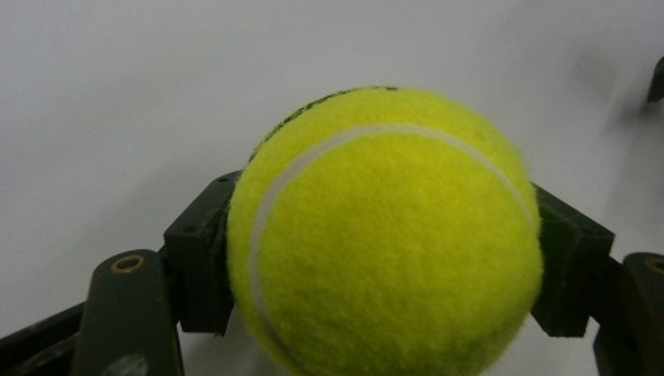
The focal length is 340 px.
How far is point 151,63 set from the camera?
0.475ft

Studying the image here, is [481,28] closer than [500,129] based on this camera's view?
No

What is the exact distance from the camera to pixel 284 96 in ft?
0.502

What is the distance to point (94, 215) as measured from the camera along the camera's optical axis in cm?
11.6

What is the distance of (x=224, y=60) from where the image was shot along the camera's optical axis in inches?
6.06

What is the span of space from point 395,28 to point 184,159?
0.438ft

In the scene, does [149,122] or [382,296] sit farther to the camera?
[149,122]

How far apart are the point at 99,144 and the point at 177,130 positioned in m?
0.028

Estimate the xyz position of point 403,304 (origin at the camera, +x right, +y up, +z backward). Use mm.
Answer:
(9, -15, -45)

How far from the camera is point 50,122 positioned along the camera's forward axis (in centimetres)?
12.5

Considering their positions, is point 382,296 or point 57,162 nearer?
point 382,296

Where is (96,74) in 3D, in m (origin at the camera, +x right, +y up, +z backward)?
(-0.096, 0.046, -0.137)

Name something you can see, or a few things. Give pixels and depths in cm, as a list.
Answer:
- ball [384, 235]: 4.4 cm

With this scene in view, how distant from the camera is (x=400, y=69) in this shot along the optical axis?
0.176 meters

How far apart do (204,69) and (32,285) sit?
0.330 ft

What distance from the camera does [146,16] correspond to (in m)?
0.154

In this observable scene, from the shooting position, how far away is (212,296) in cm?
7.2

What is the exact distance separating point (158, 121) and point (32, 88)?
0.048 meters
